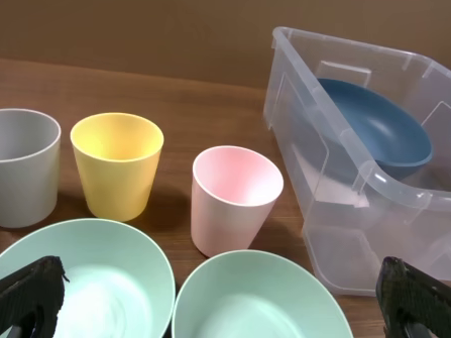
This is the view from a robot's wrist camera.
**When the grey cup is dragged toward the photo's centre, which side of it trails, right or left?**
Left.

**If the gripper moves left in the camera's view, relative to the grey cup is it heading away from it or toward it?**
Toward it.

